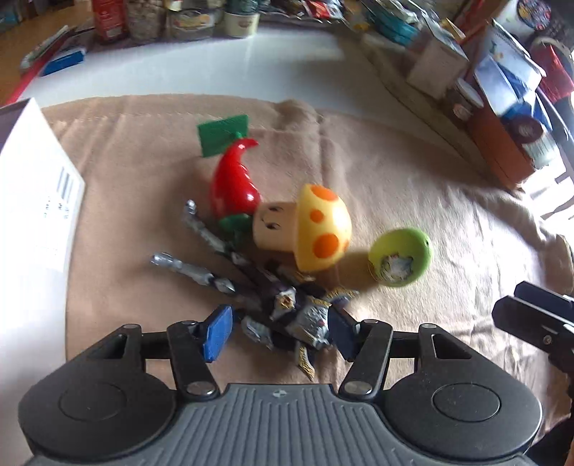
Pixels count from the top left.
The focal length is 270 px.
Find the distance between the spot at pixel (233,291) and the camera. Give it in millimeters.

Close to 189 millimeters.

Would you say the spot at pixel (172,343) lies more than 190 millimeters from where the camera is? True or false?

false

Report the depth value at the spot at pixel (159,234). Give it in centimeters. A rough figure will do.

It's 20 centimeters away.

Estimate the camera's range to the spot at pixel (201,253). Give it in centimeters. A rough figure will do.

I'd say 20 centimeters.

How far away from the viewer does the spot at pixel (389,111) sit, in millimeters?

Roughly 325 millimeters from the viewpoint.

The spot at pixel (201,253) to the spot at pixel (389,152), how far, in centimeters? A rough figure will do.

My estimate is 24 centimeters.

